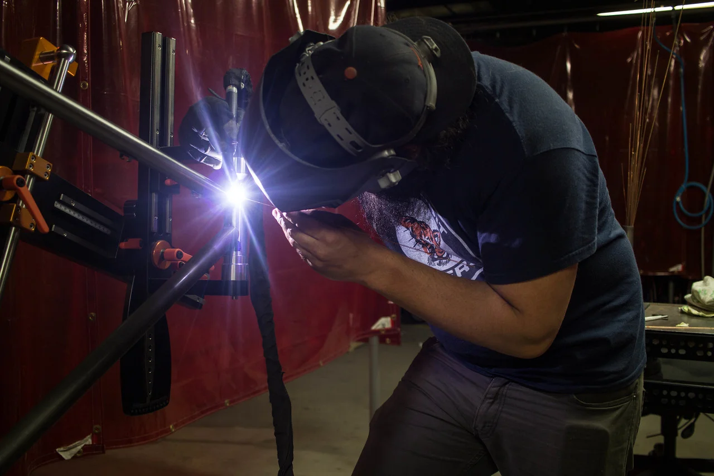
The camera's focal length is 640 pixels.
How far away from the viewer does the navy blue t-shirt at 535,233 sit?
0.785 metres
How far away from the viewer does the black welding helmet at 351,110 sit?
0.748 metres
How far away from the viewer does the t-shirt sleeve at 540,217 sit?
0.780 metres
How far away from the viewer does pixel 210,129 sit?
1.137 metres
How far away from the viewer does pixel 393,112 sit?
0.746 metres
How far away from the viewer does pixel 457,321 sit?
0.859 metres
